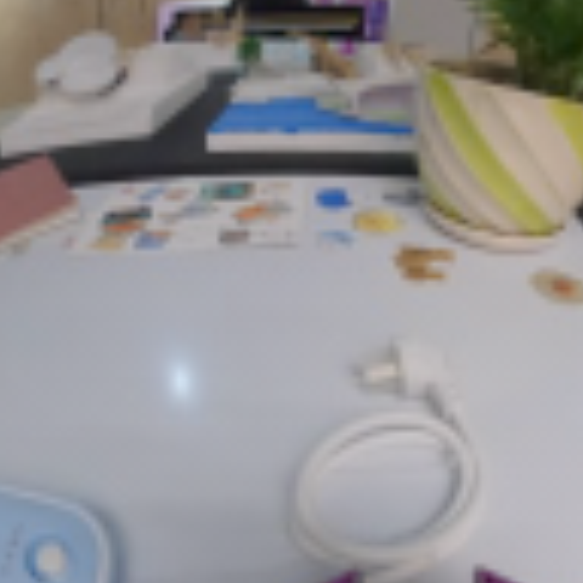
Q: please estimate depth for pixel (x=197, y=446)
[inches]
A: 10.7 inches
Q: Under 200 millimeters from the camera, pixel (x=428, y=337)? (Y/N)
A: N
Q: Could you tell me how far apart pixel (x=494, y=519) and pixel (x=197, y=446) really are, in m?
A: 0.157 meters
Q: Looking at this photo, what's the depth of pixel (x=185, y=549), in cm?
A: 21.8 centimeters
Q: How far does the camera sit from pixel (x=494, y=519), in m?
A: 0.222 meters
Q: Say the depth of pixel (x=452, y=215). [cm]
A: 45.3 centimeters
